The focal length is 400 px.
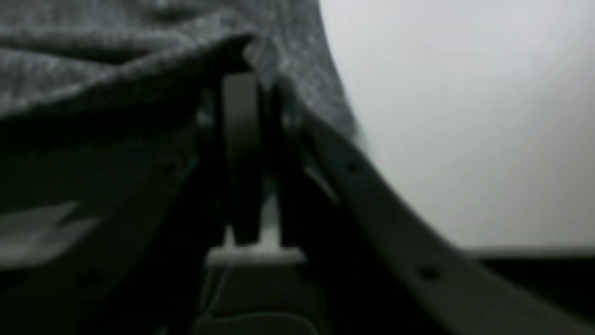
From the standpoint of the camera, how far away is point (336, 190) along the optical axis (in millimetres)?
78

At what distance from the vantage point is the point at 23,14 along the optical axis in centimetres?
12.5

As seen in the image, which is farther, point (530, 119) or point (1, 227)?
point (530, 119)

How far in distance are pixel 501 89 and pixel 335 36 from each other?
67mm

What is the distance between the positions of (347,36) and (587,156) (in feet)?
0.333

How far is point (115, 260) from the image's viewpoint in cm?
6.0

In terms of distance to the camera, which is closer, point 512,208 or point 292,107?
point 292,107

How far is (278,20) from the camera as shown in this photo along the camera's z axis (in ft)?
0.442

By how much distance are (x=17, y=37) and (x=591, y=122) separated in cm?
21.2

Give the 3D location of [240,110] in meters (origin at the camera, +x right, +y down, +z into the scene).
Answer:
(-0.015, -0.015, 0.101)

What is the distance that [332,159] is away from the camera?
0.085 meters

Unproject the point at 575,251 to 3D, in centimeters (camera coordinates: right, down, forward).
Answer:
(9.9, 2.9, 15.4)

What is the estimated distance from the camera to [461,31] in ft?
0.524

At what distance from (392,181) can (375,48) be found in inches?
1.98

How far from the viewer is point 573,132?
161mm

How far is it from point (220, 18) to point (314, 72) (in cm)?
3.7

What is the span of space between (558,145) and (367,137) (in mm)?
75

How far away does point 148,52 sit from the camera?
0.413 feet

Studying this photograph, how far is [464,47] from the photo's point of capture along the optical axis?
159 millimetres

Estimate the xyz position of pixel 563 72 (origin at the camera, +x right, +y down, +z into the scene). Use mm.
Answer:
(105, -38, 165)
